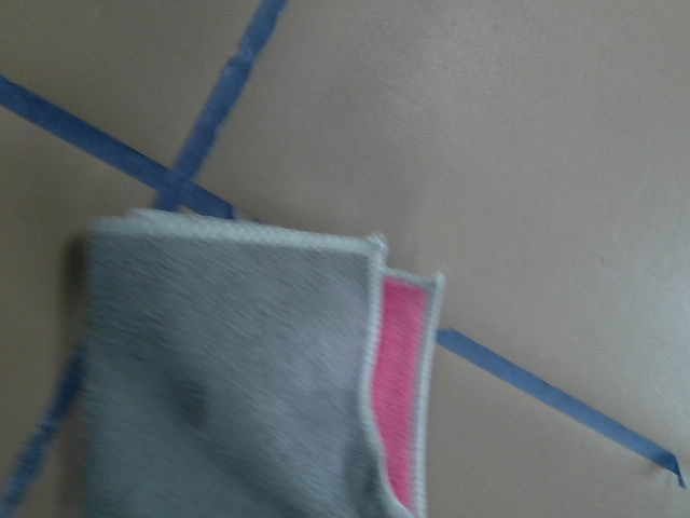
The range offset of the point at (441,231) beyond the point at (110,128) is 4 cm.
The range offset of the point at (610,399) beyond the point at (91,431) is 8 cm.
The range offset of the point at (689,94) beyond the point at (141,396) is 7 cm.
The depth of the point at (65,445) is 20 cm.
The 3D distance between the point at (689,94) and the point at (110,128) comes to 30 cm.
The actual distance between the point at (441,231) and the point at (91,431) is close to 17 cm.
